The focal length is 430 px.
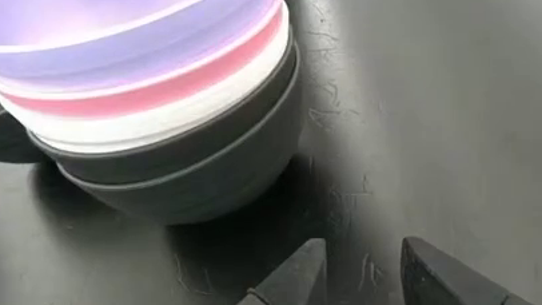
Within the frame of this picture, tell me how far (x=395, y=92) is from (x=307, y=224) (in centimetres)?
12.4

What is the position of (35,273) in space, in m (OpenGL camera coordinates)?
(-0.156, -0.081, -0.301)

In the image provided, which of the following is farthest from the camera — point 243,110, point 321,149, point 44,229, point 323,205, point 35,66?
point 44,229

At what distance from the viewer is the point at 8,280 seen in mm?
306

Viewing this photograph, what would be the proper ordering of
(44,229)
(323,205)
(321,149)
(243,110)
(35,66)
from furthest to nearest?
(44,229) > (321,149) > (323,205) > (243,110) > (35,66)

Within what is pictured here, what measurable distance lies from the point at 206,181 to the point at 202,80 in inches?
2.00

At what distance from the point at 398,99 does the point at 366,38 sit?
94 mm

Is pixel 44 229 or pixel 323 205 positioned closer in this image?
pixel 323 205

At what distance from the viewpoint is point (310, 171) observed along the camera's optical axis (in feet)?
0.923

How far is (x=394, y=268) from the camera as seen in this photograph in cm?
21.1

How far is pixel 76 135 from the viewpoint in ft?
0.623

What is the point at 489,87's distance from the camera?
280 mm

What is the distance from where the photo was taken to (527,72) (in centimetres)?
27.8

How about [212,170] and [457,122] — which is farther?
[457,122]

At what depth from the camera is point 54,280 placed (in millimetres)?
291

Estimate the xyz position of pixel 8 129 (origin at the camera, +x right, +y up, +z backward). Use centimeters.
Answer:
(-17.9, 1.5, -32.0)

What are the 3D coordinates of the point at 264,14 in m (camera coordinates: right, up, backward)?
(-0.002, 0.061, -0.196)

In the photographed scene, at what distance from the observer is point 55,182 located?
0.372m

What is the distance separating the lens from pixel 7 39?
238 millimetres

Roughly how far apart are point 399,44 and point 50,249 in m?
0.304

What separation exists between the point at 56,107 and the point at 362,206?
16.0cm

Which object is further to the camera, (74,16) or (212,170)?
(74,16)

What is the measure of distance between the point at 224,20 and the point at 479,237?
0.520 ft
